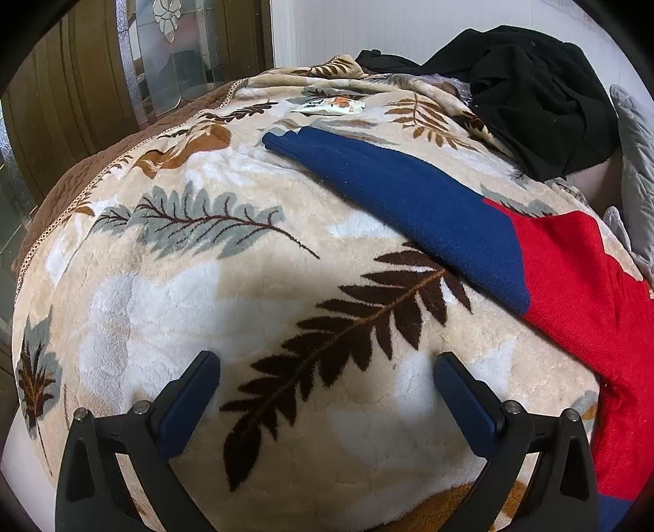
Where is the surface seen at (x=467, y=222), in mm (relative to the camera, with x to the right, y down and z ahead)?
(95, -39, 145)

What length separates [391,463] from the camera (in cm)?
7.6

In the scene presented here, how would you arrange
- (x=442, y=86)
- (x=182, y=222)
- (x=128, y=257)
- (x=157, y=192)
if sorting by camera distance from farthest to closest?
(x=442, y=86) → (x=157, y=192) → (x=182, y=222) → (x=128, y=257)

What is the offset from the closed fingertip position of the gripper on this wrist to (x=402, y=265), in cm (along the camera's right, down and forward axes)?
(4.2, -4.3, 0.2)

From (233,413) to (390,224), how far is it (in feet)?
0.432

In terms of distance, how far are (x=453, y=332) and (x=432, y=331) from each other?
0.012m

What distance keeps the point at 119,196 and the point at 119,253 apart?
0.093 meters

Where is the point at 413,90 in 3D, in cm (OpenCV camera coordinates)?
(15.1, -33.0, 32.2)

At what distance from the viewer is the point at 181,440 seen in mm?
62

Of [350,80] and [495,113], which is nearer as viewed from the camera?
[495,113]

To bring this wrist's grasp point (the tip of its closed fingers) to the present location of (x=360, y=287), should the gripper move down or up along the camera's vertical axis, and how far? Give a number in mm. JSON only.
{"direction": "up", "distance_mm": 32}

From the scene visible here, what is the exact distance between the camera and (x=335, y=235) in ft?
0.469

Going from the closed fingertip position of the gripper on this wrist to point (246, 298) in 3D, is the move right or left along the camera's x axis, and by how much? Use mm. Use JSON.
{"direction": "left", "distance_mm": 39}

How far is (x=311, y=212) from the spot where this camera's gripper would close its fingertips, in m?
0.081

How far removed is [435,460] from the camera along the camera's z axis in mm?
75

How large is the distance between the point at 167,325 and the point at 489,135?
1.442 ft

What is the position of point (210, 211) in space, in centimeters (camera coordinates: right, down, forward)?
(-8.0, -4.8, 15.7)

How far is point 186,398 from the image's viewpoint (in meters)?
0.071

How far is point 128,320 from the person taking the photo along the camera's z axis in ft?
0.338

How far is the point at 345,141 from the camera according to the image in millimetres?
205

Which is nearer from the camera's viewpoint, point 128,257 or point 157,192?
point 128,257

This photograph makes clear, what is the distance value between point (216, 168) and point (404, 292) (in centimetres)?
18.3

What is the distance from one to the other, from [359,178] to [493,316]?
0.123 meters

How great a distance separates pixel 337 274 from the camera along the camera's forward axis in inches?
5.03

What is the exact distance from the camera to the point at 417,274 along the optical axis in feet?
0.422

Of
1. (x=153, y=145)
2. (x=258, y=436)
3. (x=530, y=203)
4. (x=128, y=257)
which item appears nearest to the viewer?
(x=258, y=436)

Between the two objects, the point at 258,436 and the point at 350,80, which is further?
the point at 350,80
